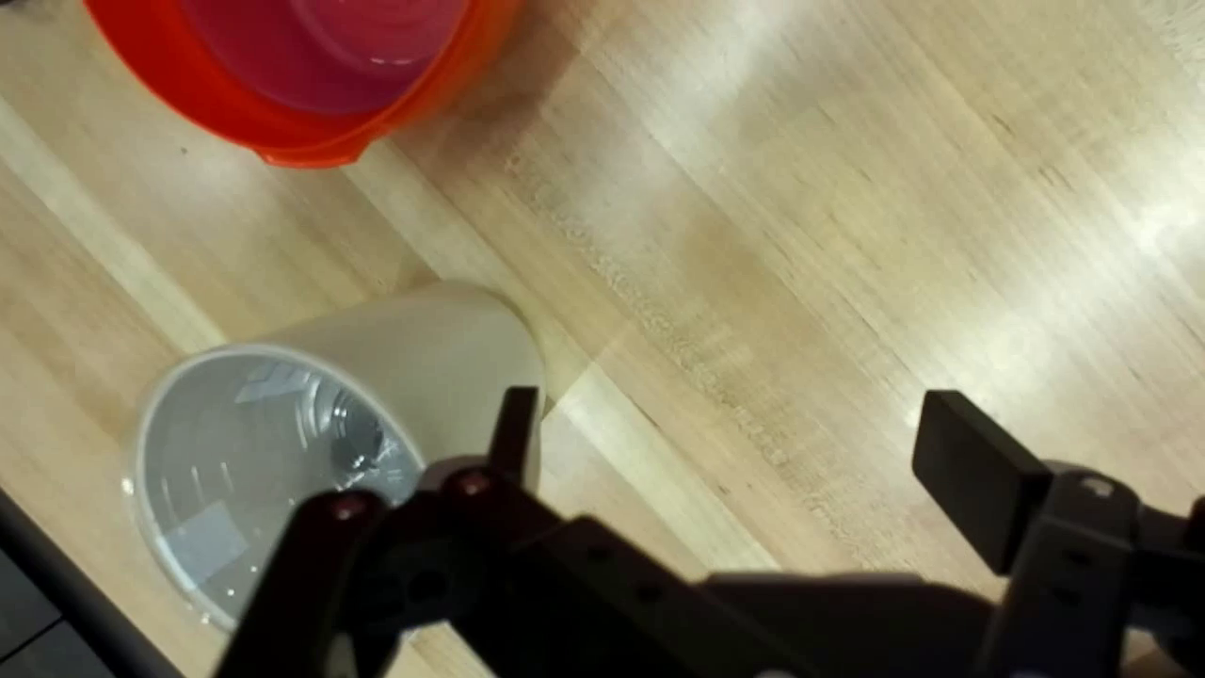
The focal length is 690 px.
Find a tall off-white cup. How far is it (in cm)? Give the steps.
Position in the image: (290, 415)
Opposite edges: (145, 536), (493, 297)
Size in pixels = √((493 − 145)² + (536 − 297)²) = 422 px
Real size ≈ 14.2 cm
Distance from the camera = focal length × real size ÷ size in pixels = 690 × 14.2 ÷ 422 = 23.2 cm
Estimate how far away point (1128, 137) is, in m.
0.221
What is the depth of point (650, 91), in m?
0.252
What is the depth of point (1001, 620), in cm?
7.6
